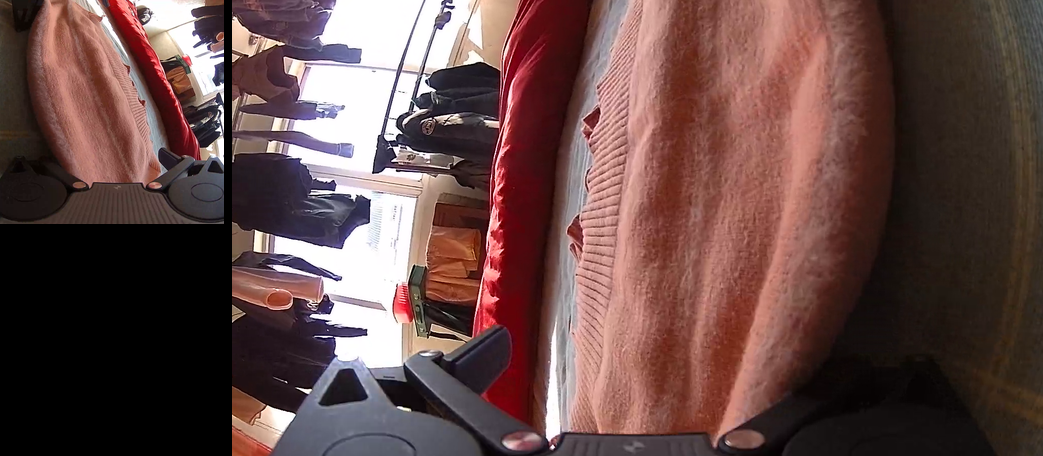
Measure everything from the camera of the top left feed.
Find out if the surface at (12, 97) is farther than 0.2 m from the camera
Nope
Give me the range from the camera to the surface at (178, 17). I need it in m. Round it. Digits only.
1.7
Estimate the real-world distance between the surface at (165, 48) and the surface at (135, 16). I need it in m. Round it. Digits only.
1.5
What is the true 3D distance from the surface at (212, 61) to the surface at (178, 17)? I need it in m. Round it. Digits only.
1.1
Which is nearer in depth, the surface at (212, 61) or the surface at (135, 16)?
surface at (135, 16)
